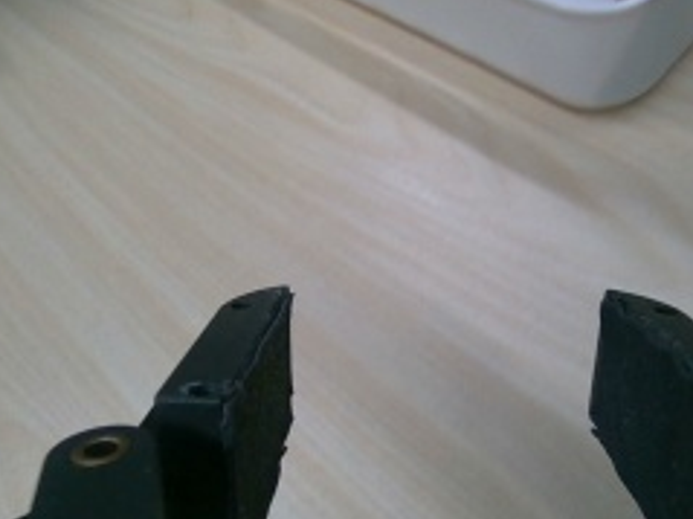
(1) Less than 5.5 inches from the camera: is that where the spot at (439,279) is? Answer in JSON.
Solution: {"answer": false}
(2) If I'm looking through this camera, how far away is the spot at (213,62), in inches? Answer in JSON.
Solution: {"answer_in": 10.9}
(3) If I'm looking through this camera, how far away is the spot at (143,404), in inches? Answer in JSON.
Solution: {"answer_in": 8.1}
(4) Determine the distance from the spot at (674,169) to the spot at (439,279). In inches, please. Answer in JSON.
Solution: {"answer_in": 3.1}
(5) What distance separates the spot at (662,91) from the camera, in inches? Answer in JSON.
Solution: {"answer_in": 8.0}
